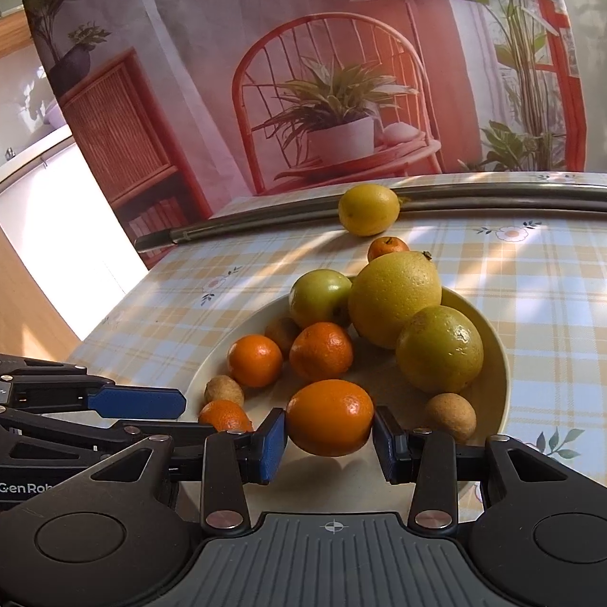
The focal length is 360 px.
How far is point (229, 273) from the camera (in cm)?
39.9
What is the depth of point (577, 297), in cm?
20.9
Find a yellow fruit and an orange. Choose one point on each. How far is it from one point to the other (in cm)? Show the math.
Yellow fruit: at (368, 209), depth ~ 32.6 cm
Orange: at (328, 417), depth ~ 12.8 cm
Offset across the image ~ 15.4 cm
Depth offset = 32.6 - 12.8 = 19.8 cm
Straight-line distance = sqrt(offset across the image**2 + depth offset**2) = sqrt(15.4**2 + 19.8**2) = 25.1 cm
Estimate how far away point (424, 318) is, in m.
0.179
